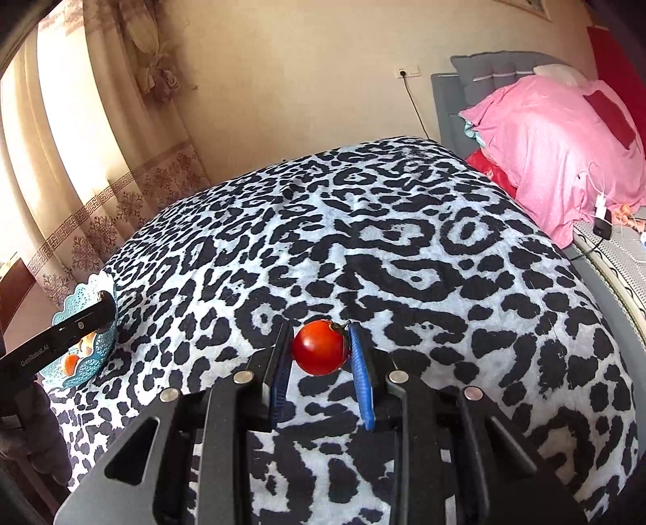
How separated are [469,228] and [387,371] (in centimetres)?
20.7

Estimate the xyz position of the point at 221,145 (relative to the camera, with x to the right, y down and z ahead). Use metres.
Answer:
(-0.702, -0.851, 1.502)

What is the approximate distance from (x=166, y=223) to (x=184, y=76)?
146.9cm

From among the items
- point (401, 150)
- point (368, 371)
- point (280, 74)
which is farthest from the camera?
point (280, 74)

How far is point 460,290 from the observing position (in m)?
0.182

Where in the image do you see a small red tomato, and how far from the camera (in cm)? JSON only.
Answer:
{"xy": [320, 347], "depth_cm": 10.9}

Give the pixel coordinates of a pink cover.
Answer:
[556, 153]

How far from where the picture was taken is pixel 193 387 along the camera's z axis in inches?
7.08

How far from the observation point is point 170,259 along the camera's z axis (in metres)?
0.350

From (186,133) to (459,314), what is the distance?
6.138ft

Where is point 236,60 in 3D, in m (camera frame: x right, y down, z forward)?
(-0.548, -1.338, 1.127)

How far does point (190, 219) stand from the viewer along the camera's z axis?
447 mm

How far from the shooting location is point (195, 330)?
0.756 feet

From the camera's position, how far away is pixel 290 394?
0.527 feet

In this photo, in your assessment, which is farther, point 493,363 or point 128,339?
point 128,339

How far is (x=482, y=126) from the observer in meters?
1.035

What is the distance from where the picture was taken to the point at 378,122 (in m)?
1.419

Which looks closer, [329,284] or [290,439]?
[290,439]

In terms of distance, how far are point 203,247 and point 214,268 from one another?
0.058 meters
